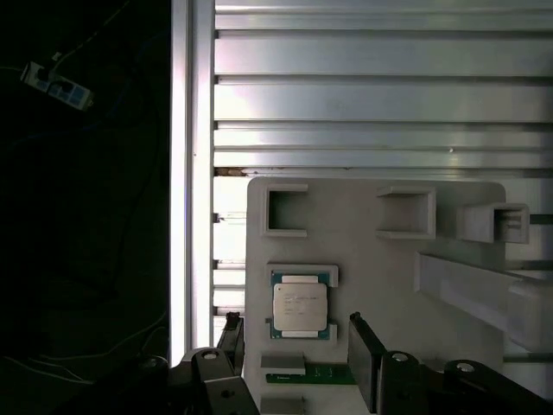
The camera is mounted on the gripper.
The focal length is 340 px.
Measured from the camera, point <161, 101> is 1121 millimeters away.
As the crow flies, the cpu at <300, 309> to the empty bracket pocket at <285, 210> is 81 millimeters.
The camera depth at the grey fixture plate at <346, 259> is 286 millimeters.
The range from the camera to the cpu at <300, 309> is 272 millimeters.
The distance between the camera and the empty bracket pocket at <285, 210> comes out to 289 millimeters.
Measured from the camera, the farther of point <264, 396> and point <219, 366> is point <264, 396>.
